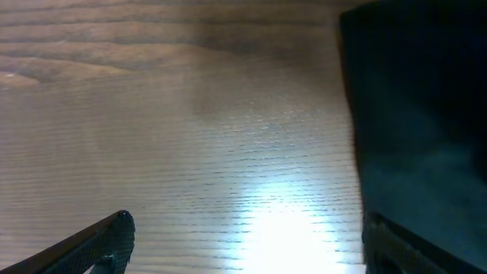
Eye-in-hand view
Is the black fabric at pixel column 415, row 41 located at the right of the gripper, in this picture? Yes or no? yes
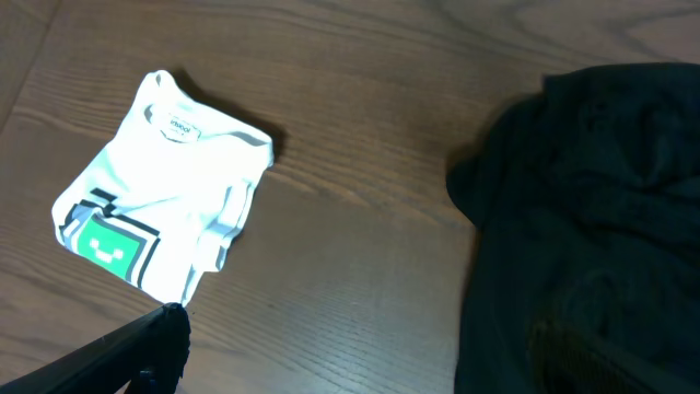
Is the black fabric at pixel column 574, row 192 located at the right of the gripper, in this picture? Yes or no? yes
